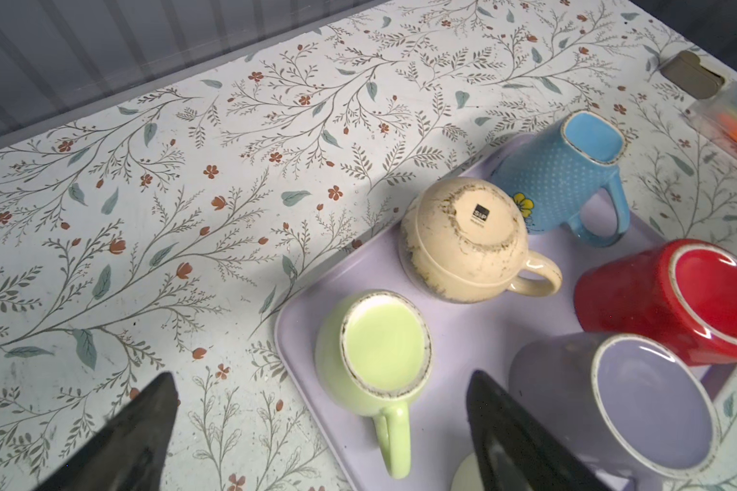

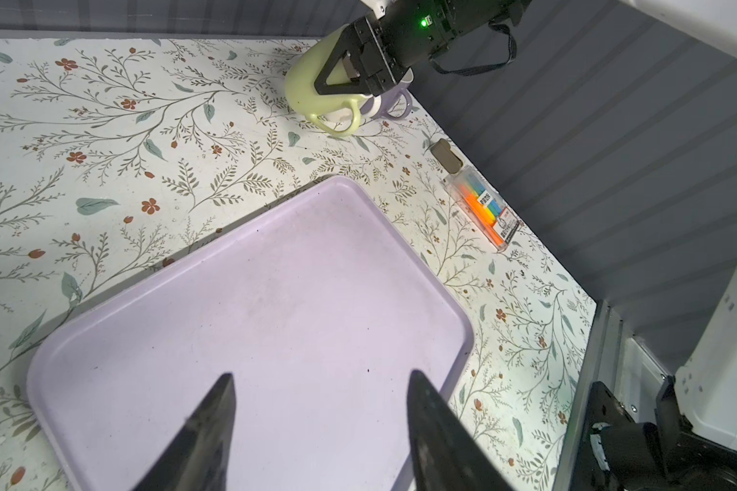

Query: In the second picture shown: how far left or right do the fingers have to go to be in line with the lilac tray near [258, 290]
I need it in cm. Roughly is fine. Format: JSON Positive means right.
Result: {"right_cm": -6}
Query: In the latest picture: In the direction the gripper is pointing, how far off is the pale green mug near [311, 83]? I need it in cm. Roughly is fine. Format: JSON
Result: {"answer_cm": 35}
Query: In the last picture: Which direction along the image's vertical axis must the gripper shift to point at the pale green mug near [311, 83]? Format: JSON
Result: {"answer": "up"}
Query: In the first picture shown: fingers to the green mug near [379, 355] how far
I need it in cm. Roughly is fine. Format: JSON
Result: {"answer_cm": 11}
